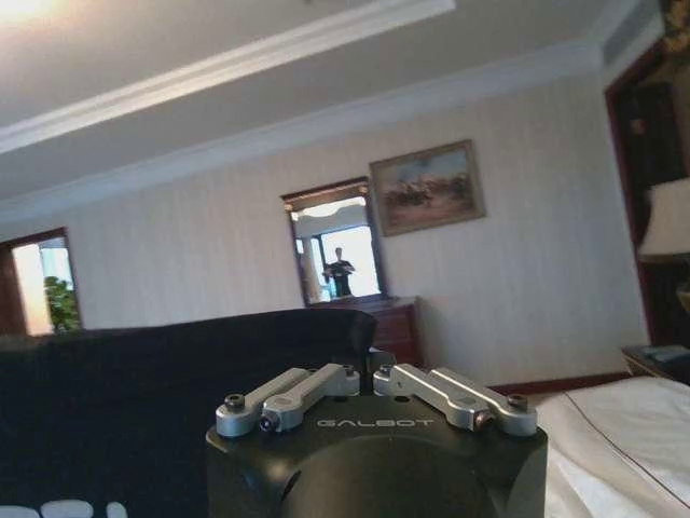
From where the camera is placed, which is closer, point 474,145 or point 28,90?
point 28,90

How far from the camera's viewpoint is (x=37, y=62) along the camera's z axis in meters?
2.298

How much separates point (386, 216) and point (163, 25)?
77.00 inches

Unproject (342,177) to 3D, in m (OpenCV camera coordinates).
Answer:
(0.026, -0.677, 3.441)

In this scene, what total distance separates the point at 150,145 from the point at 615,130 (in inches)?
138.51

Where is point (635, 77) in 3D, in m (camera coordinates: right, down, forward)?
(1.777, -1.099, 2.504)

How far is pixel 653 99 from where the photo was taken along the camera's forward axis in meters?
2.690

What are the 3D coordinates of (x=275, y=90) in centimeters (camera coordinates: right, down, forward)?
(-43.9, -117.9, 291.0)

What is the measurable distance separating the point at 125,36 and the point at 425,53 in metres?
1.787

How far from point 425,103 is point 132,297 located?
10.263ft

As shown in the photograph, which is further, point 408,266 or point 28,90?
point 408,266

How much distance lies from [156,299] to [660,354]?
12.188 feet

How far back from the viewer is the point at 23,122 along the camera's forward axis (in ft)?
9.579

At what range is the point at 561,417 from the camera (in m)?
1.226

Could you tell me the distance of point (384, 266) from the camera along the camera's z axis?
3381 millimetres

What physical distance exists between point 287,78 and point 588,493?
2.668 m

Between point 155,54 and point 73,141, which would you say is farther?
point 73,141

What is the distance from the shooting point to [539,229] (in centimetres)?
309.7

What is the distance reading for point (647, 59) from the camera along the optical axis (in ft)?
7.691

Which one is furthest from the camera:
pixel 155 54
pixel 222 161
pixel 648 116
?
pixel 222 161

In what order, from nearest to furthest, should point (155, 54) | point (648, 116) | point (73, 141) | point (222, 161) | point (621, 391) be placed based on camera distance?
1. point (621, 391)
2. point (155, 54)
3. point (648, 116)
4. point (73, 141)
5. point (222, 161)

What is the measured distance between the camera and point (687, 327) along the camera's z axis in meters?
2.692

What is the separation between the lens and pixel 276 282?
11.811 feet
